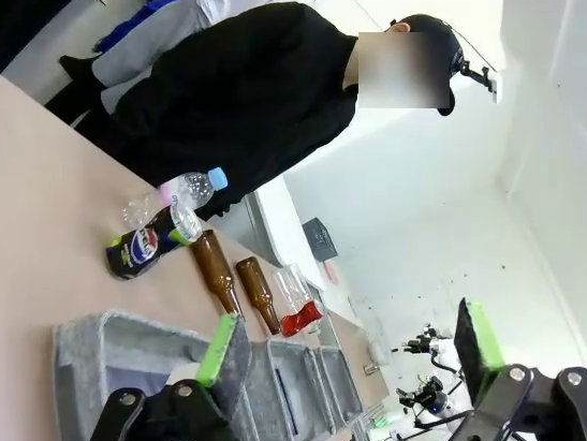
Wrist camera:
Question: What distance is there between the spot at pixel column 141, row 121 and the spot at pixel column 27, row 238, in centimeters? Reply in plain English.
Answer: The direct distance between the spot at pixel column 141, row 121 and the spot at pixel column 27, row 238 works out to 45.0 cm.

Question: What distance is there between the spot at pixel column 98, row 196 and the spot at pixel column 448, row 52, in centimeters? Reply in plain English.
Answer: The direct distance between the spot at pixel column 98, row 196 and the spot at pixel column 448, row 52 works out to 75.8 cm.

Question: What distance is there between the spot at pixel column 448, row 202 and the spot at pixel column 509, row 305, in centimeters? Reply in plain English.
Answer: The direct distance between the spot at pixel column 448, row 202 and the spot at pixel column 509, row 305 works out to 115.3 cm.

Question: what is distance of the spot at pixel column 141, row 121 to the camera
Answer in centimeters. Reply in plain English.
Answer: In this image, the depth of the spot at pixel column 141, row 121 is roughly 75.1 cm.

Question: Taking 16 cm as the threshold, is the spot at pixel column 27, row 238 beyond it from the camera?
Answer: Yep.

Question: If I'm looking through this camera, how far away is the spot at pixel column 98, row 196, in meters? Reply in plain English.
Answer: From where the picture was taken, the spot at pixel column 98, row 196 is about 0.528 m away.

